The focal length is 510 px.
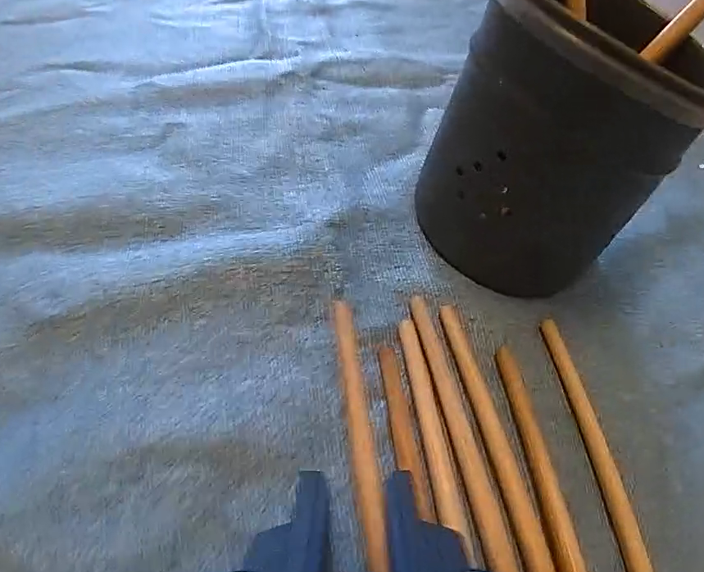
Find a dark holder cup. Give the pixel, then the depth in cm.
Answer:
(558, 138), 12.4 cm

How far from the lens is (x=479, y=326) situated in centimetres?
16.5

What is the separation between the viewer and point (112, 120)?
20.3 centimetres

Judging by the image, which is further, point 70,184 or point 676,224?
point 676,224

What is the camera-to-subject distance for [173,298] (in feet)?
0.502

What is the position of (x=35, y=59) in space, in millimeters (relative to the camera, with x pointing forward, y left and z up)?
(236, 186, 142)

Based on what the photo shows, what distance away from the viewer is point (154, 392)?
0.440 ft

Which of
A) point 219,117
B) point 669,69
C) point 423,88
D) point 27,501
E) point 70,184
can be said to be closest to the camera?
point 27,501

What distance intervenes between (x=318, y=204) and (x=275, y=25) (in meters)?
0.158

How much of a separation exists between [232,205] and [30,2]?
309 millimetres

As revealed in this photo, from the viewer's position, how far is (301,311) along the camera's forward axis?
15.7cm

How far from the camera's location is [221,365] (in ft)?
0.467

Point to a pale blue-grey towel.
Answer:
(74, 220)

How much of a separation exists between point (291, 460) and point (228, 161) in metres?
0.122

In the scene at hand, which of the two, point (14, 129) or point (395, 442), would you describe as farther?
point (14, 129)

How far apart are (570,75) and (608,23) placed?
0.217 ft

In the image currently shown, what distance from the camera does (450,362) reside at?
154 mm

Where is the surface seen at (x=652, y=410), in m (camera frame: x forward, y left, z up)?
(0.157, -0.110, -0.042)

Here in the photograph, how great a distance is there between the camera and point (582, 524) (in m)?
0.129
